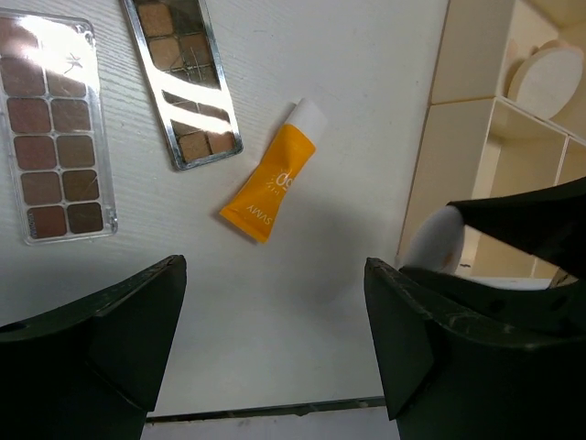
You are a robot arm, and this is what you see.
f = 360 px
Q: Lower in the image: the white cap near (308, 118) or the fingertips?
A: The fingertips.
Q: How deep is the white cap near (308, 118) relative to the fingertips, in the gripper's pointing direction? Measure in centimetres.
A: Approx. 16.0 cm.
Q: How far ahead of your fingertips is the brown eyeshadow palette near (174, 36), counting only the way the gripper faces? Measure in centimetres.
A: Approx. 16.2 cm.
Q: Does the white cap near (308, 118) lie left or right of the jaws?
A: Right.
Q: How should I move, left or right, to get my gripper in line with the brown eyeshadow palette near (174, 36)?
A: Left.
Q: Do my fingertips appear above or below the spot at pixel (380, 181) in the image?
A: Below.
